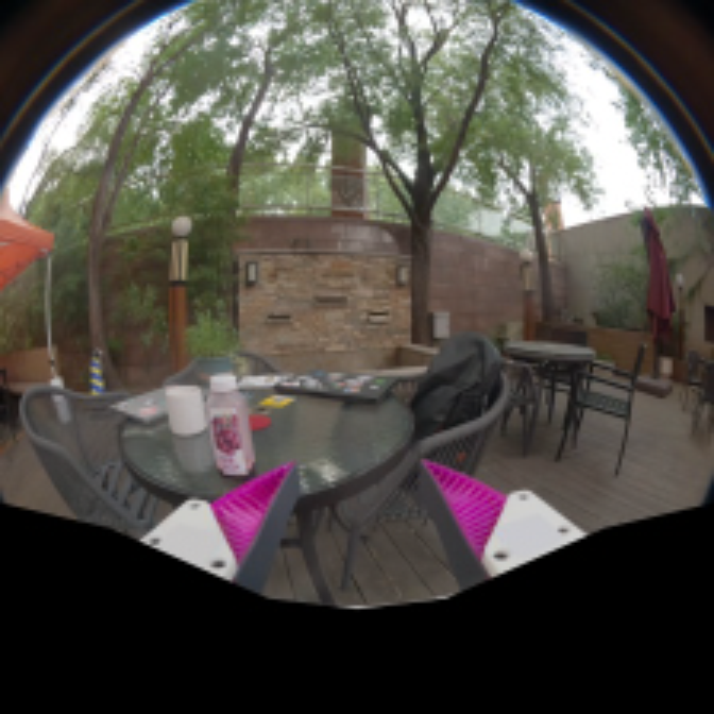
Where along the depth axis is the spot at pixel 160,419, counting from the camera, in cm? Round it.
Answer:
Somewhere near 57 centimetres.
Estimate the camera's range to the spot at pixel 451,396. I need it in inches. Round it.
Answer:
That's 31 inches.
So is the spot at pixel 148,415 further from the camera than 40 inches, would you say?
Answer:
no
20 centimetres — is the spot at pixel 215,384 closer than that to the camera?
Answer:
no
